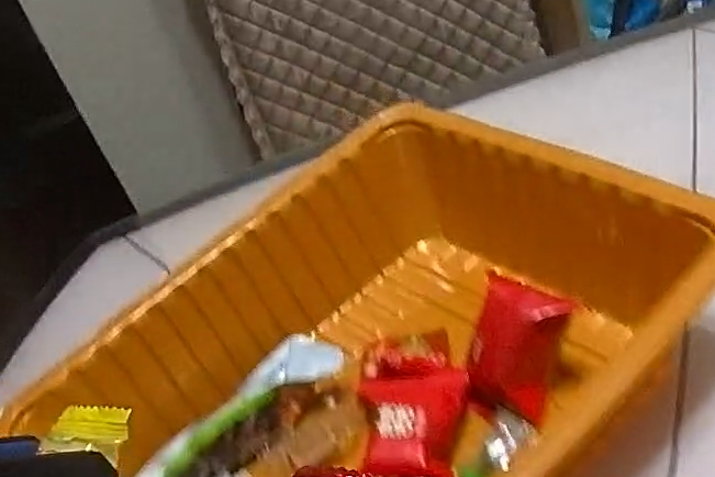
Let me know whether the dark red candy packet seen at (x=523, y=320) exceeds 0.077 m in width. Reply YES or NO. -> NO
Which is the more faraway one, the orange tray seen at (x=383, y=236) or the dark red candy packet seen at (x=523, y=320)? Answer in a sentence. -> Looking at the orange tray seen at (x=383, y=236) and the dark red candy packet seen at (x=523, y=320), the one further back is the orange tray.
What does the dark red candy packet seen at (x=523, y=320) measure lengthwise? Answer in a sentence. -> At full length, the dark red candy packet seen at (x=523, y=320) measures close to 51 mm.
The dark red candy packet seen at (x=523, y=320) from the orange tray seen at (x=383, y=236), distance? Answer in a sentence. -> The distance from the dark red candy packet seen at (x=523, y=320) to the orange tray seen at (x=383, y=236) is 130 mm.
